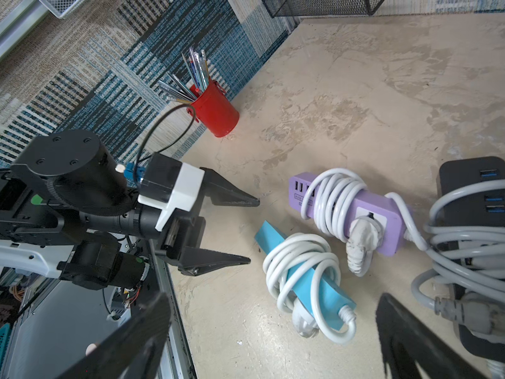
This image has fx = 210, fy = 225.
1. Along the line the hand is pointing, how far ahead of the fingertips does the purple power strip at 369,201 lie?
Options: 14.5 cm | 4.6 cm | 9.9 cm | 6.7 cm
14.5 cm
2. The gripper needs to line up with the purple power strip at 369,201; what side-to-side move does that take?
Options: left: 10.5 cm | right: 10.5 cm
right: 10.5 cm
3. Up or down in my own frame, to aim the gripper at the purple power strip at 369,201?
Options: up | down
down
